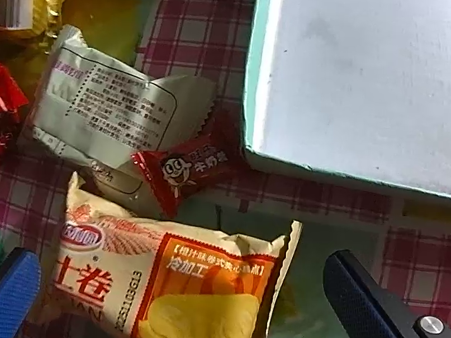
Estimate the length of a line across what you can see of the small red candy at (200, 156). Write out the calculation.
True size ≈ 3.8 cm
Opposite edges: (150, 187), (231, 138)
Apparent size = sqrt((231 - 150)^2 + (187 - 138)^2) = 95 px
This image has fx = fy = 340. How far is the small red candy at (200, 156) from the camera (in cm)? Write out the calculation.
Depth = focal length * true size / apparent size = 340 * 3.8 / 95 = 13.6 cm
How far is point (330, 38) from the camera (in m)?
0.140
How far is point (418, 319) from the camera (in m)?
0.063
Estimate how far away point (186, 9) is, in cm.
16.5
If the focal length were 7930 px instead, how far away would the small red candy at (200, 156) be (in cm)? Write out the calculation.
Depth = focal length * true size / apparent size = 7930 * 3.8 / 95 = 317.2 cm
